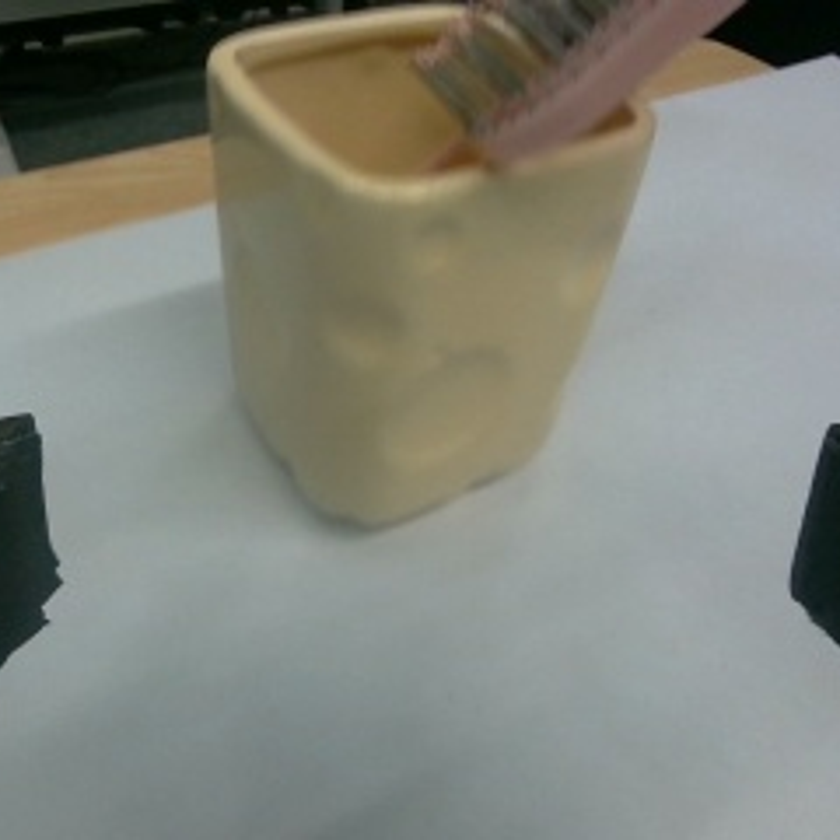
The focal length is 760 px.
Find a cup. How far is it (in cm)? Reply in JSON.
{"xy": [421, 285], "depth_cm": 15.1}
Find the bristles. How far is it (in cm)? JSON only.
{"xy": [519, 54], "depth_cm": 13.9}
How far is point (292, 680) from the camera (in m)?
0.19
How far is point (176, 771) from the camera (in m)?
0.17
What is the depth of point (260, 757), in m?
0.18
